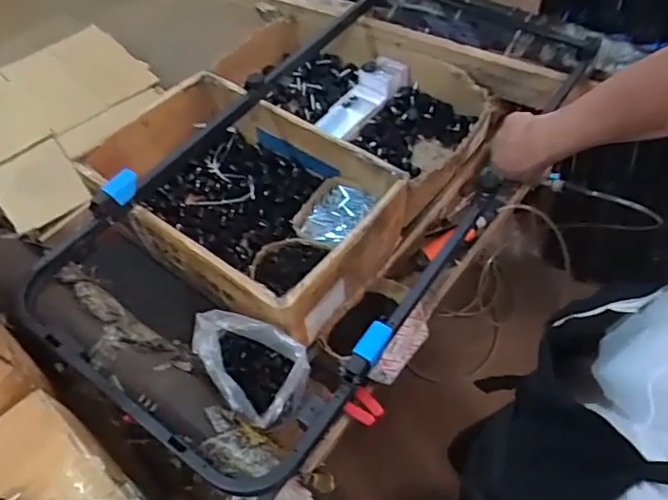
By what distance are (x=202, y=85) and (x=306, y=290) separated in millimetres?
554

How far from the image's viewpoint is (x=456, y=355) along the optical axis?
163.9 centimetres

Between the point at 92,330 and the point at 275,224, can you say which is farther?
the point at 275,224

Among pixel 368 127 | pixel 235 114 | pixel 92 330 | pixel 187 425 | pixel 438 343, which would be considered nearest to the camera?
pixel 187 425

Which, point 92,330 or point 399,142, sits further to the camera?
point 399,142

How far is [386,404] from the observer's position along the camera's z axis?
1541 mm

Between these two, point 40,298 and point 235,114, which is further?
point 235,114

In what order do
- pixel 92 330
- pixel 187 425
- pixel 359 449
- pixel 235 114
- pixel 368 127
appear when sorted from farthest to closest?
pixel 359 449
pixel 368 127
pixel 235 114
pixel 92 330
pixel 187 425

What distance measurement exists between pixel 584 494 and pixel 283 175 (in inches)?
33.83

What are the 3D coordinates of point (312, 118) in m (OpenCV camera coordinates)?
(-0.051, -0.316, 1.296)

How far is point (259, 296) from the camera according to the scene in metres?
0.799

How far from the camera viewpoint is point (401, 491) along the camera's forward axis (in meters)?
1.420

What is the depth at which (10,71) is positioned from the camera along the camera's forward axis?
8.046 ft

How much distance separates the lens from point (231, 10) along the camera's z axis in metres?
1.470

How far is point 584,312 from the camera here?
0.400m

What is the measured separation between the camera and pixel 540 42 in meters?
1.102

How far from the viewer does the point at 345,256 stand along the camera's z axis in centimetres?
88.0

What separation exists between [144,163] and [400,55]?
61.5cm

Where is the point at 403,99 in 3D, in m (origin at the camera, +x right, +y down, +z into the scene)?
(0.158, -0.341, 1.222)

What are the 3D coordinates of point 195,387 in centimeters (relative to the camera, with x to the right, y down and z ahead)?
(-19.2, 19.0, 74.9)

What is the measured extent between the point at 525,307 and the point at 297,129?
1.060 m

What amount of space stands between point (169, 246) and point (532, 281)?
1.277 metres

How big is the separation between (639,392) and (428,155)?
902 millimetres
